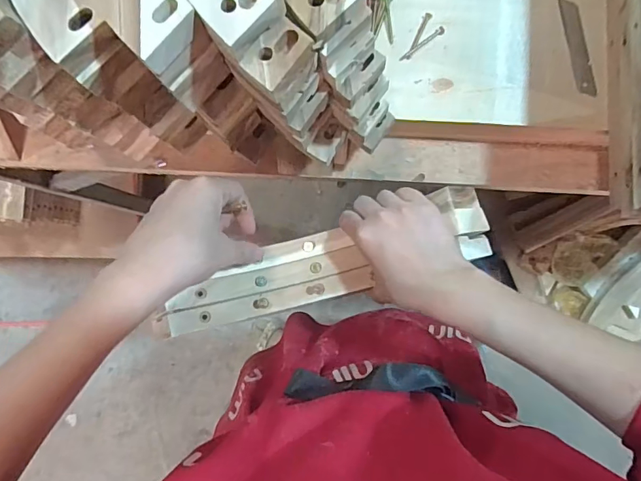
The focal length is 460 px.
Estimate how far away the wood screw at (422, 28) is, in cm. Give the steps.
Endpoints: (429, 12), (410, 48)
True size ≈ 4.1 cm
Apparent size = sqrt((429 - 410)^2 + (48 - 12)^2) = 41 px
Depth = focal length * true size / apparent size = 460 * 4.1 / 41 = 46.0 cm
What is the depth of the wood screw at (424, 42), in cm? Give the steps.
Endpoints: (401, 60), (444, 28)
True size ≈ 5.5 cm
Apparent size = sqrt((444 - 401)^2 + (60 - 28)^2) = 54 px
Depth = focal length * true size / apparent size = 460 * 5.5 / 54 = 46.9 cm
